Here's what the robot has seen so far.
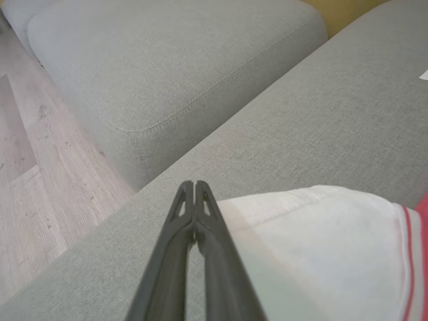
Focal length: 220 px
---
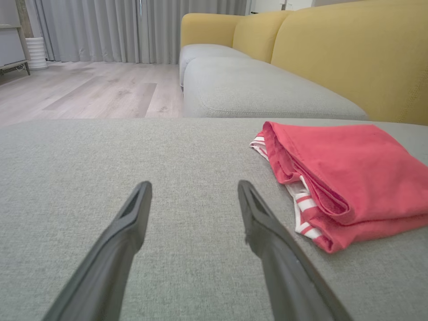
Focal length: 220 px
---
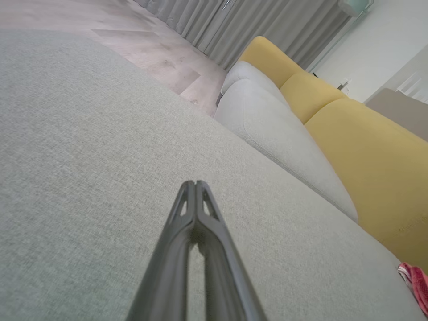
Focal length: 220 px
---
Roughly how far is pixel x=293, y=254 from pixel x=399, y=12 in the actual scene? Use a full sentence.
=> The distance from pixel x=293, y=254 to pixel x=399, y=12 is 285.6 centimetres.
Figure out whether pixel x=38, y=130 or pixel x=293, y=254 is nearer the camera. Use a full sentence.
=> Between pixel x=293, y=254 and pixel x=38, y=130, the one closer to the camera is pixel x=38, y=130.
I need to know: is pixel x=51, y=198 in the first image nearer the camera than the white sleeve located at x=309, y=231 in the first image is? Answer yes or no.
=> no
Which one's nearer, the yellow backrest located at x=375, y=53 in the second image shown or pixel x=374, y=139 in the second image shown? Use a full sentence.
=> The yellow backrest located at x=375, y=53 in the second image shown and pixel x=374, y=139 in the second image shown differ in depth, and the closer of them is pixel x=374, y=139 in the second image shown.
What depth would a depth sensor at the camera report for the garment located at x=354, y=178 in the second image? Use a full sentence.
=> The image puts the garment located at x=354, y=178 in the second image at a depth of 22.1 centimetres.
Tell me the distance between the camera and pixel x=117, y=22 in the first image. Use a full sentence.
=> Pixel x=117, y=22 in the first image appears at a camera distance of 55.6 centimetres.
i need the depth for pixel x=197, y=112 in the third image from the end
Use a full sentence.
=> Judging by eye, pixel x=197, y=112 in the third image from the end is 37.6 centimetres from the camera.
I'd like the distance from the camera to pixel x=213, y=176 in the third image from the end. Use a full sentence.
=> Measured from the camera, pixel x=213, y=176 in the third image from the end is 23.0 centimetres away.
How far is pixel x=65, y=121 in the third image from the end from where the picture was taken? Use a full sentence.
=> Pixel x=65, y=121 in the third image from the end appears at a camera distance of 96.0 centimetres.
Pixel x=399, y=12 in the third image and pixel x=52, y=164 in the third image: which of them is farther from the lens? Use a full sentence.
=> Out of pixel x=399, y=12 in the third image and pixel x=52, y=164 in the third image, the one further from the camera is pixel x=399, y=12 in the third image.
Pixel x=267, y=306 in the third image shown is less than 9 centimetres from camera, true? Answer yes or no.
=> no
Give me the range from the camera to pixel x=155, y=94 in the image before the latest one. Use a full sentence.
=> Pixel x=155, y=94 in the image before the latest one appears at a camera distance of 191.3 centimetres.
